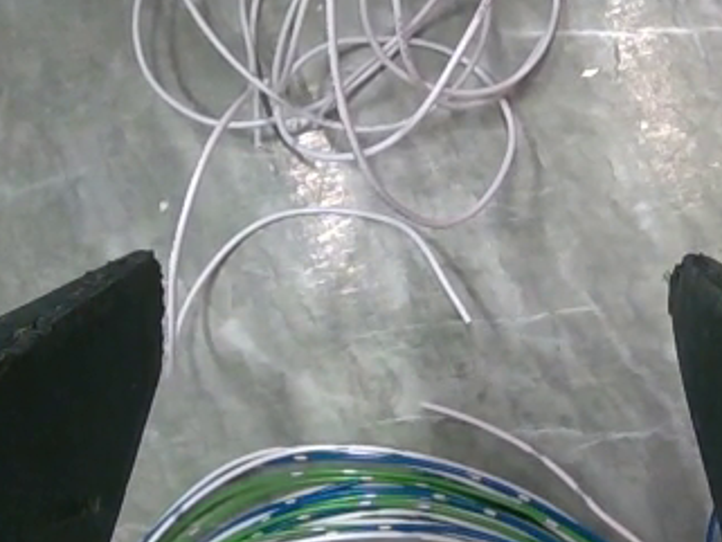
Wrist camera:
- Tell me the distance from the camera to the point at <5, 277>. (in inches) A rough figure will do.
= 11
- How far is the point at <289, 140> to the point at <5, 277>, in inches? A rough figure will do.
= 4
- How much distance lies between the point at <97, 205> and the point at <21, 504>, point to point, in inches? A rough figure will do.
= 6
